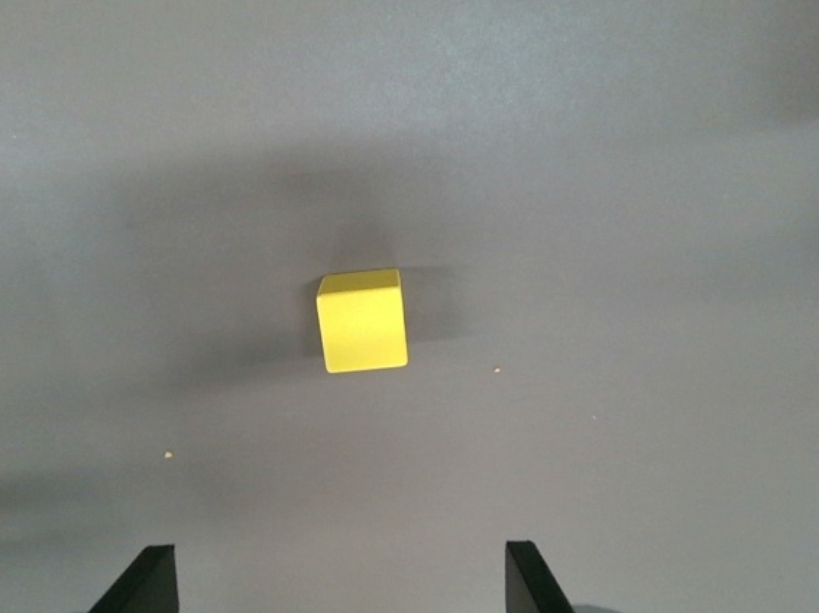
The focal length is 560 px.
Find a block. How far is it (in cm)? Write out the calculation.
Pixel: (362, 323)
Opposite edges: (318, 326), (405, 316)
Size in pixels = sqrt((405 - 318)^2 + (326 - 316)^2) = 88 px
Physical size ≈ 5.1 cm
Depth = focal length * physical size / size in pixels = 560 * 5.1 / 88 = 32.5 cm
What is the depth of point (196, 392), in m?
0.397
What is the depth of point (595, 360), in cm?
38.9
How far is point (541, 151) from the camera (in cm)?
33.8
